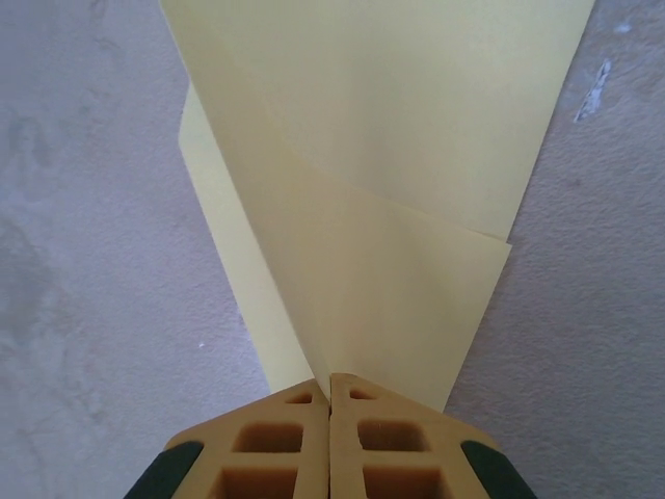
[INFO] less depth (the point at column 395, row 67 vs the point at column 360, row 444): The point at column 360, row 444
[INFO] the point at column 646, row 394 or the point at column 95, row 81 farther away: The point at column 95, row 81
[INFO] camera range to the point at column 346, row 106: 0.100 metres
